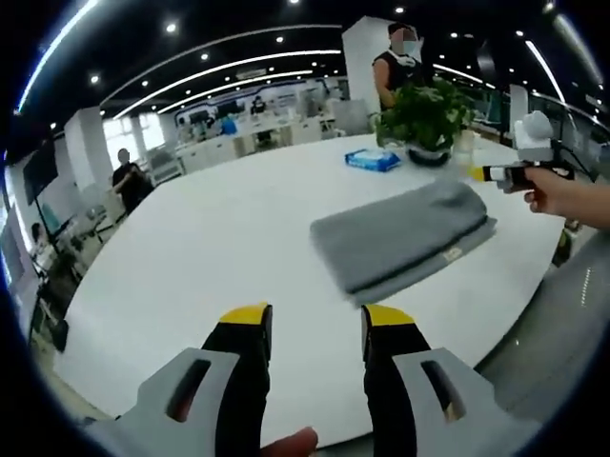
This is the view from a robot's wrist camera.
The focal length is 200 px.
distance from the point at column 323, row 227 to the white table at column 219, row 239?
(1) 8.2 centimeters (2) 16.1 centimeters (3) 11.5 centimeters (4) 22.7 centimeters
4
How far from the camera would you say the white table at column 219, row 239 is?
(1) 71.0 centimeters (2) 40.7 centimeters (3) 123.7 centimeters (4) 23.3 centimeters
2
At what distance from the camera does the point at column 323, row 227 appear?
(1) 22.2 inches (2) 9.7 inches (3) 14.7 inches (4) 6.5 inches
3
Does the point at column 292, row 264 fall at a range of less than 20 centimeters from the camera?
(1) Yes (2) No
2
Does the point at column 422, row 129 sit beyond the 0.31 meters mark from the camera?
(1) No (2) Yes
2
